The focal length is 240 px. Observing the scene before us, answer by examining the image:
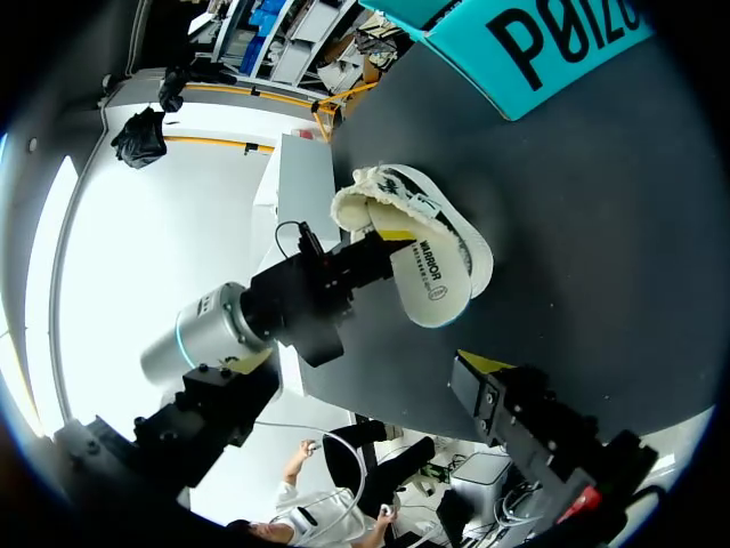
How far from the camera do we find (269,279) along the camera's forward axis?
0.23 metres

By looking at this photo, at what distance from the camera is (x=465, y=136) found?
0.26m

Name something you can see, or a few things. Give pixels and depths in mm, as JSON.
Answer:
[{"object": "insole", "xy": [429, 283], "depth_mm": 212}, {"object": "shoe", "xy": [451, 223], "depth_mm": 232}]

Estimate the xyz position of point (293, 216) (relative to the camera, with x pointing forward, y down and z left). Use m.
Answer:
(0.461, -0.112, 0.148)

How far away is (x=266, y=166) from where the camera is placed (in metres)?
1.76

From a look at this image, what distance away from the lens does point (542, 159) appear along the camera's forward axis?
18.0 centimetres

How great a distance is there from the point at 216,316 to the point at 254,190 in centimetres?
179.1

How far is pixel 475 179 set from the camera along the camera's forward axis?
25.3cm

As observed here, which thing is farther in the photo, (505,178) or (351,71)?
(351,71)

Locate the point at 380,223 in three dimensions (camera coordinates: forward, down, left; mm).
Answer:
(274, -56, -15)

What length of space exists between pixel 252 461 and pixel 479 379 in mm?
1924

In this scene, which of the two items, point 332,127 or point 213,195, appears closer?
point 213,195

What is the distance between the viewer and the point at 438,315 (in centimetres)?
19.2

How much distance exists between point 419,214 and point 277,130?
235.2 centimetres

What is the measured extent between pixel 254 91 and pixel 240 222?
107.3cm

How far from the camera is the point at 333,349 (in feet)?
0.65

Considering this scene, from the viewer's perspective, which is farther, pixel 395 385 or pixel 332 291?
pixel 395 385

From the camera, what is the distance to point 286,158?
19.18 inches
